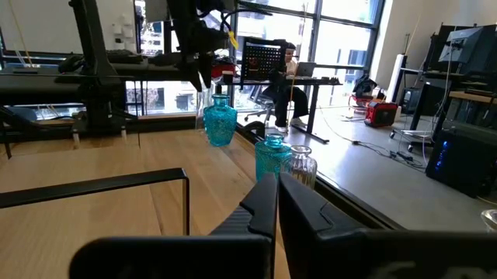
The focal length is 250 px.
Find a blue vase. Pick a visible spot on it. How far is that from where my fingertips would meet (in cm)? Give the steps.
Where the fingertips would meet: at (277, 183), depth ≈ 10.9 cm
Blue vase: at (220, 115), depth ≈ 62.9 cm
Ahead = object depth − fingertip depth = 62.9 − 10.9 = 52.0 cm
Right of the fingertips ≈ -9.3 cm
Down from the fingertips ≈ -8.3 cm
Straight-line distance = √(ahead² + right² + down²) = √(52.0² + (-9.3)² + (-8.3)²) = 53.5 cm
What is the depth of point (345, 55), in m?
5.243
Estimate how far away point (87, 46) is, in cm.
58.9
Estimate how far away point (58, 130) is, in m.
0.627
